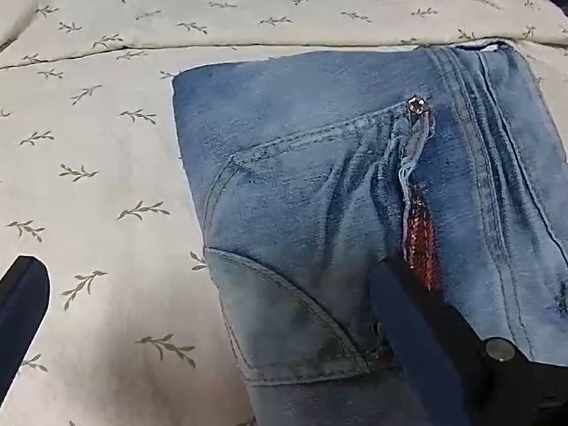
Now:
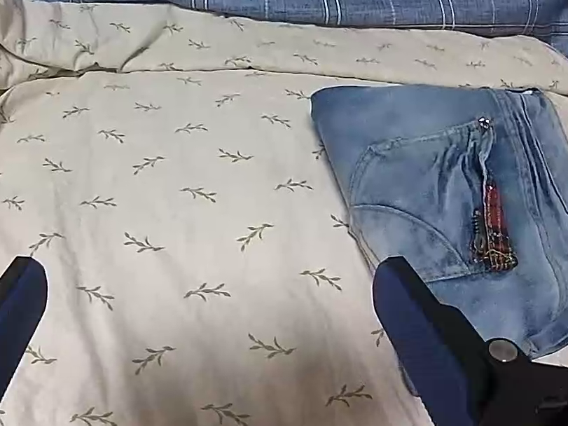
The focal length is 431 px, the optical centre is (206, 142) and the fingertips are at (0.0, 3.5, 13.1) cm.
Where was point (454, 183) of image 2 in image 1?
[355, 216]
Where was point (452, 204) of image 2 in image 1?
[348, 253]
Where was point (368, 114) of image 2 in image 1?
[235, 106]
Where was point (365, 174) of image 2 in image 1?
[220, 201]
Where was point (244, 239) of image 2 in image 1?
[70, 293]
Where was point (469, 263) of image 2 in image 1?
[368, 353]
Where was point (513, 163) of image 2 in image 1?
[463, 167]
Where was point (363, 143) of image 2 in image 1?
[223, 151]
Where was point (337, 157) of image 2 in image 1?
[190, 172]
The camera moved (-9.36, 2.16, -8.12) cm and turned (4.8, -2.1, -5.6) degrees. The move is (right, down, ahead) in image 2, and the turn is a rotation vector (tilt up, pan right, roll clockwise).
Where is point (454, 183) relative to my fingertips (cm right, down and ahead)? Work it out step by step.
In image 1: (355, 216)
Lens distortion: too large to triangulate
Depth ≈ 23.2 cm
Right of the camera ≈ 15.2 cm
Down from the camera ≈ 2.5 cm
From the fingertips = (right, down, depth) - fingertips = (15.2, 2.5, 23.2) - (0.0, 3.5, 13.1) = (15.2, -1.0, 10.1) cm
Between the fingers? no
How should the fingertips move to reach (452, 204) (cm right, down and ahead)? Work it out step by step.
In image 1: (348, 253)
Lens distortion: noticeable, but triangulation still works here
With the camera's turn undone = (348, 253) rotated by (-4.8, 2.1, 5.6) degrees = (356, 309)
Shift in y = 309 - 204 = 105 px
Pixels from centre = 309 - 142 = 167 px
Depth = (focal length × move down - pixels from centre × move ahead) / shift = (431 × 2.16 - 167 × (-8.12)) / 105 = (930.96 - (-1356.04)) / 105 = 2287 / 105 = 21.8 cm
Right of the camera ≈ 14.2 cm
Down from the camera ≈ 3.6 cm
From the fingertips = (right, down, depth) - fingertips = (14.2, 3.6, 21.8) - (0.0, 3.5, 13.1) = (14.2, 0.1, 8.7) cm
Between the fingers? no
